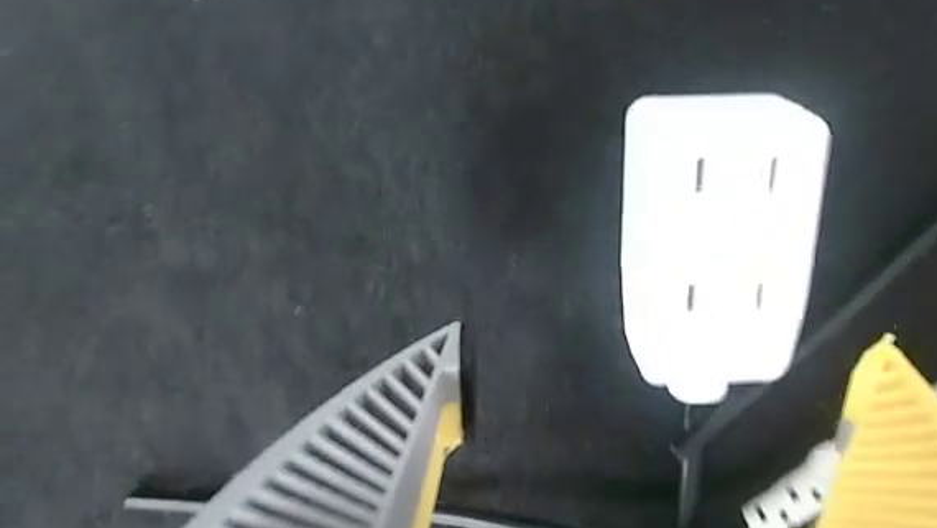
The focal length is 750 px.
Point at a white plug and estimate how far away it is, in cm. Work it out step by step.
Location: (725, 170)
Edges: (621, 244), (815, 251)
Size in pixels = sqrt((815 - 621)**2 + (251 - 244)**2) = 194 px
Physical size ~ 3.1 cm
Depth = focal length * physical size / size in pixels = 750 * 3.1 / 194 = 12.0 cm
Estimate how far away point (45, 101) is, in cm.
13.6
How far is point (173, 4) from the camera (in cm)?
13.2
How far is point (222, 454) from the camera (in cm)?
15.3
